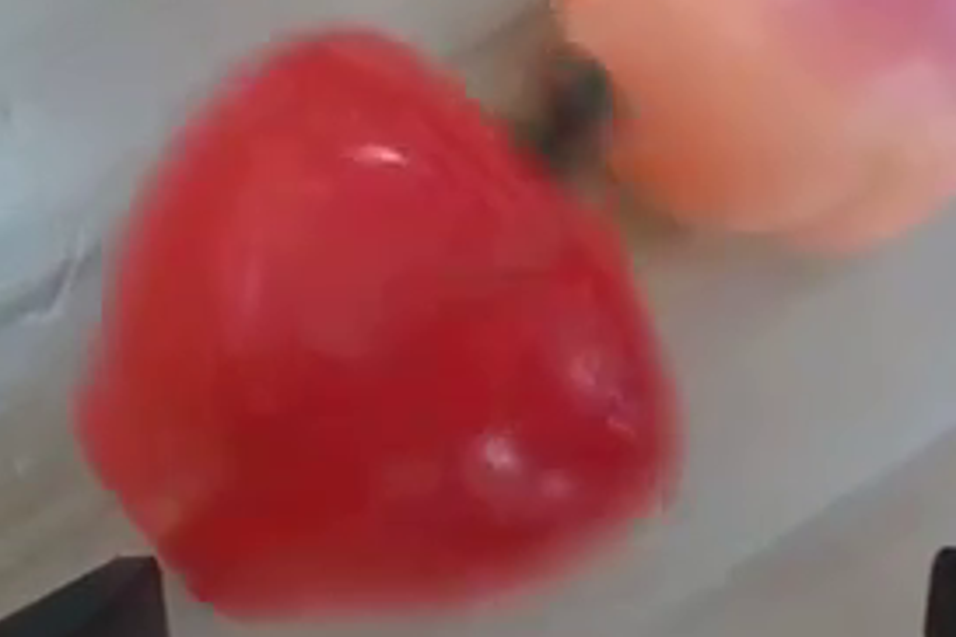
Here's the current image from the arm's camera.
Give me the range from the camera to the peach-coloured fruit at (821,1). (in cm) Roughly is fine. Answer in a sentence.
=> It's 11cm away.
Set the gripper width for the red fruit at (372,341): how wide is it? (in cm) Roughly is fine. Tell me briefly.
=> Approximately 6cm.
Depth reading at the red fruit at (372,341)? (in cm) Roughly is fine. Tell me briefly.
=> About 11cm from the camera.
